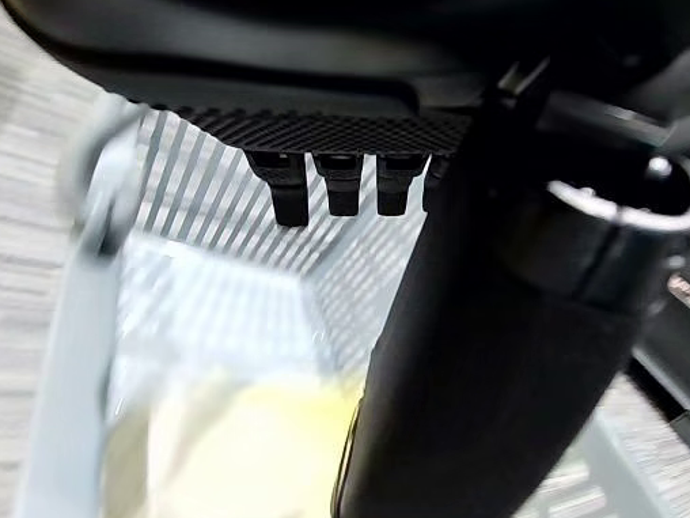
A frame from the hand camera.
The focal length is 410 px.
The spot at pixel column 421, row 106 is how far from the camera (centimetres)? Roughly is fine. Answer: 6 cm.
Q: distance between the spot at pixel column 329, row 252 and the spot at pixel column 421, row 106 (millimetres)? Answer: 432 mm.
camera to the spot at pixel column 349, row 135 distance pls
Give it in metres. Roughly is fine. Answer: 0.08 m.
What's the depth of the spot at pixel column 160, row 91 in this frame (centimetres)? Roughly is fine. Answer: 7 cm.
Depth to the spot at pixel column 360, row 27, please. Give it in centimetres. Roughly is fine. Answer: 5 cm.
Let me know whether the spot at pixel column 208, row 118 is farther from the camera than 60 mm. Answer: Yes.
